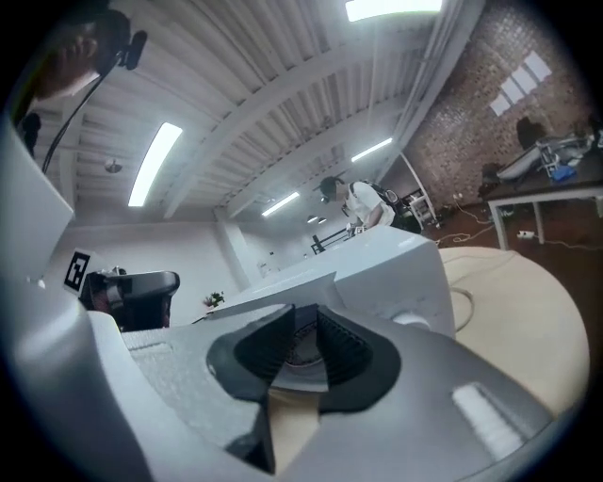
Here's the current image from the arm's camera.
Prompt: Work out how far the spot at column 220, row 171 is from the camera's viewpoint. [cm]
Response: 227.7 centimetres

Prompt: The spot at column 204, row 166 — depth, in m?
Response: 1.620 metres

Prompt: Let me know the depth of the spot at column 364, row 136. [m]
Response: 3.240 metres

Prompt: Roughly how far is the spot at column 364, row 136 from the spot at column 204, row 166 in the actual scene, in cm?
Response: 381.4 centimetres

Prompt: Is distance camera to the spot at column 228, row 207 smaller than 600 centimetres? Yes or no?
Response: yes

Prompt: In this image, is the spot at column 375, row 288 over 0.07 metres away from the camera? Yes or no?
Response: yes

